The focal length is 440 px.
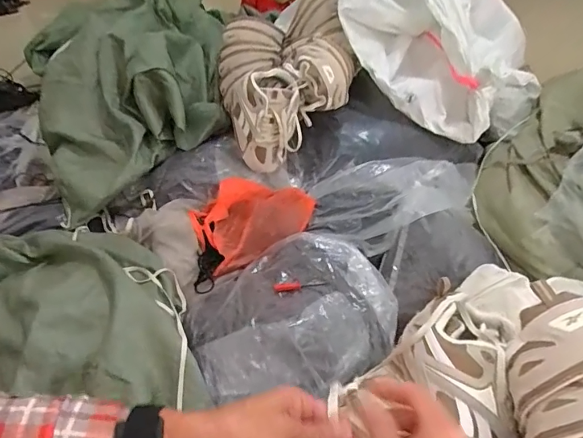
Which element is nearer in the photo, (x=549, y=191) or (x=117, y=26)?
(x=549, y=191)

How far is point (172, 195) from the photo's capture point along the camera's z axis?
99.2 centimetres

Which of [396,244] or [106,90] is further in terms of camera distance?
[106,90]

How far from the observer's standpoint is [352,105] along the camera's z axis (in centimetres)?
109.4

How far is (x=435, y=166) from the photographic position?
41.86 inches

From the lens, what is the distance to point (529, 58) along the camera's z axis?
1.756 meters

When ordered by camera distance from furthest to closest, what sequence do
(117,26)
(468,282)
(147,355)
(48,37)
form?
(48,37) > (117,26) > (468,282) > (147,355)

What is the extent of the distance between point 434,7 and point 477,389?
95.6 cm

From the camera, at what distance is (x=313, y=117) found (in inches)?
43.21

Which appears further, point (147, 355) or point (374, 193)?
point (374, 193)

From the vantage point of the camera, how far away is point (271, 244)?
904 mm

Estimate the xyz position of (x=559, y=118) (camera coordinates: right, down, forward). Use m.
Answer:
(0.622, -0.233, 1.135)

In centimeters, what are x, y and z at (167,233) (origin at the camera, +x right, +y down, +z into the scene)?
(-26.9, 3.1, 93.2)

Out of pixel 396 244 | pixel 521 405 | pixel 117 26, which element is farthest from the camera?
pixel 117 26

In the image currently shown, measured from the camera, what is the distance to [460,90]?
43.23 inches

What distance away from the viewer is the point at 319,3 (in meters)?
1.172

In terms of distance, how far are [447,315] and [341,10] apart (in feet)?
2.663

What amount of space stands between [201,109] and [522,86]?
81.8 centimetres

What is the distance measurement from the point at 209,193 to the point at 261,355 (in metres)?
0.421

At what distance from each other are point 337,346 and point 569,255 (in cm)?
48.8

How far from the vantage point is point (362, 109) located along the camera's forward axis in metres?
1.098

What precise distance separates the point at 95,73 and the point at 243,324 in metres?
0.781

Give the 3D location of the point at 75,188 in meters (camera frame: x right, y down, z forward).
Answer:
(-0.511, -0.073, 1.001)
